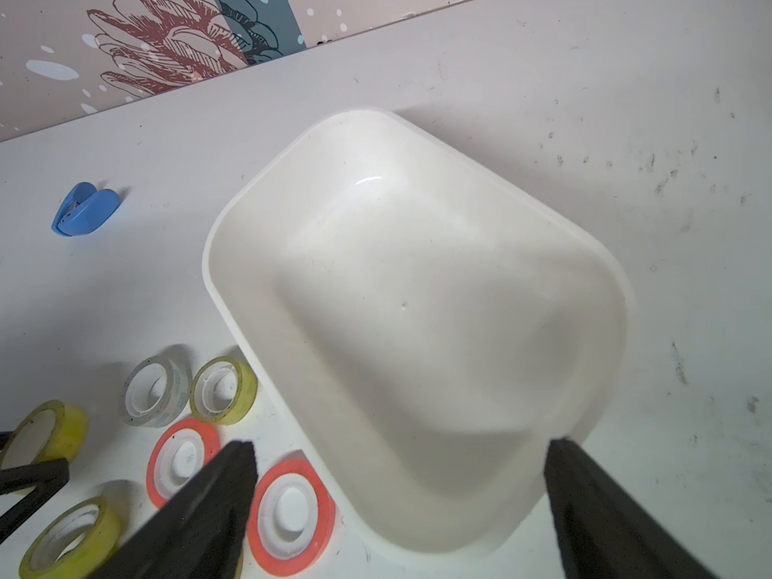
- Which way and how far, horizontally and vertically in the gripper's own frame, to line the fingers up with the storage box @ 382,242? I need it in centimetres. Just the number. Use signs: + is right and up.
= (-1.3, -3.8)
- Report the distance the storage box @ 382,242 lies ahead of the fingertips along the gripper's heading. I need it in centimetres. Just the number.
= 20.0
